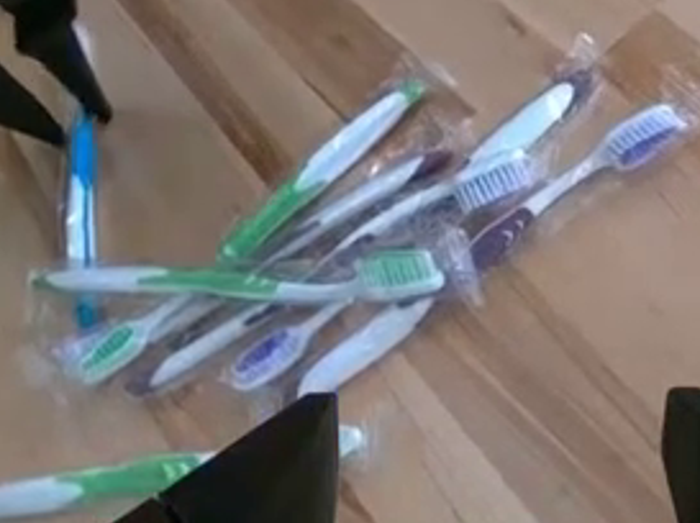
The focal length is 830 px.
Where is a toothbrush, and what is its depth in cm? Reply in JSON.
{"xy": [373, 124], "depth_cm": 35.4}
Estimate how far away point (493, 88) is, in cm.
34.9
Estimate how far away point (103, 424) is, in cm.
33.8
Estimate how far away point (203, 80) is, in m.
0.405
